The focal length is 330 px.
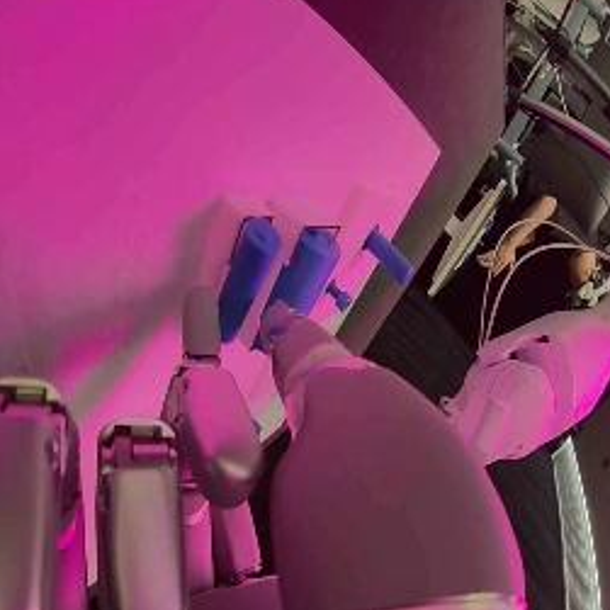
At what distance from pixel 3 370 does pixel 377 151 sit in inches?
8.24

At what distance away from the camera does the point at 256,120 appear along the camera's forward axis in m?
0.110

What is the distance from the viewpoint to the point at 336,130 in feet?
0.501

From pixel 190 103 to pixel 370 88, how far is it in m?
0.104

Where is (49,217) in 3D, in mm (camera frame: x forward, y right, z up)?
(67, -63, 21)

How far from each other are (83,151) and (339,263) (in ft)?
0.644

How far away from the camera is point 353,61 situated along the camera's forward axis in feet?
0.438

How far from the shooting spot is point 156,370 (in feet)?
0.467

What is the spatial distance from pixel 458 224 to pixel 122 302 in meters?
1.746

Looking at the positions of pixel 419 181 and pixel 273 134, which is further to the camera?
pixel 419 181

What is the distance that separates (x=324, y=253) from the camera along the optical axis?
14.9cm

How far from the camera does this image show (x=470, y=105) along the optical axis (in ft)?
1.057

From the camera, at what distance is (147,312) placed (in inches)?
4.60

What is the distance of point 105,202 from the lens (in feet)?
0.262

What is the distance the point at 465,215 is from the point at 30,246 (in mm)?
1839

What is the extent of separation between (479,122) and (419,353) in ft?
5.683

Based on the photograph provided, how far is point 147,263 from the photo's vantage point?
10.4 cm

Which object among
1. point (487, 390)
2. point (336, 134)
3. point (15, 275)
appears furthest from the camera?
point (487, 390)

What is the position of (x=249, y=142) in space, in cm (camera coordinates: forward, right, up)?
(11.3, -1.9, 4.7)

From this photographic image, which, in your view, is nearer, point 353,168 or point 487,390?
point 353,168

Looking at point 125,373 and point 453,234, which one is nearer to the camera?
point 125,373

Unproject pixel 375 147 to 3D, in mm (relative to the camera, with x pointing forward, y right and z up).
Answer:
(196, 44, 78)

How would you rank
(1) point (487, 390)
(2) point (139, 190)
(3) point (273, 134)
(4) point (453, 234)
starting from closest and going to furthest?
(2) point (139, 190)
(3) point (273, 134)
(1) point (487, 390)
(4) point (453, 234)
